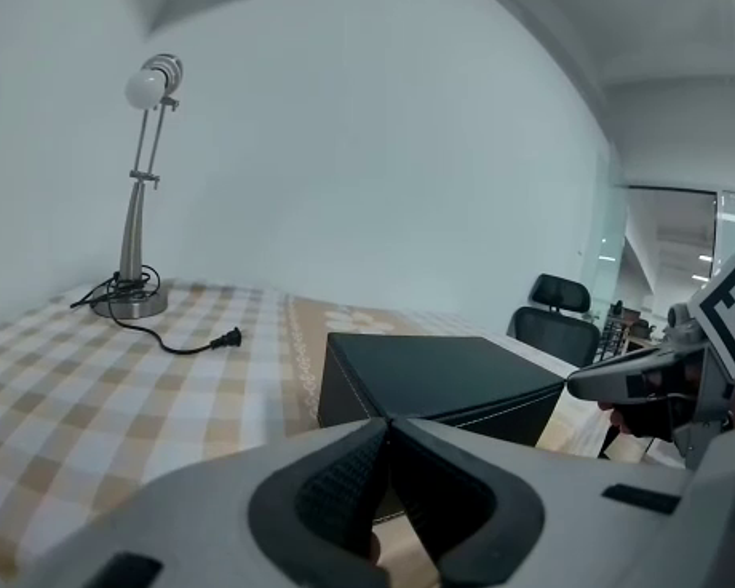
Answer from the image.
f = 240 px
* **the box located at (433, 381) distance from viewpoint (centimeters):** 15.7
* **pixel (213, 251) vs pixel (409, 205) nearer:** pixel (213, 251)
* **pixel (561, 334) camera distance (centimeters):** 105.4
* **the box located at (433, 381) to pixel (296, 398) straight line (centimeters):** 17.1
